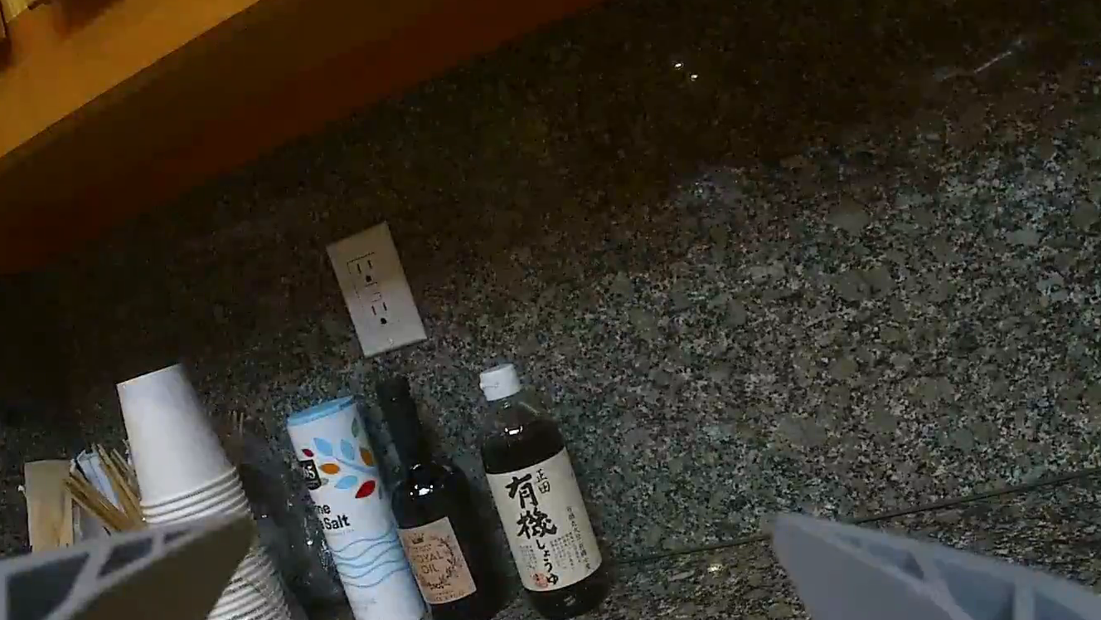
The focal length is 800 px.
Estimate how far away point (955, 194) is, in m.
0.56
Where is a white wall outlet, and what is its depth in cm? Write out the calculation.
Location: (366, 262)
Opposite edges: (355, 233), (396, 346)
Size in the image = √((396 − 355)² + (346 − 233)²) = 120 px
Physical size ≈ 11.1 cm
Depth = focal length × physical size ÷ size in the image = 800 × 11.1 ÷ 120 = 74.0 cm
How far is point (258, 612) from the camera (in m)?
0.68
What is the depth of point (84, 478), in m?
0.73
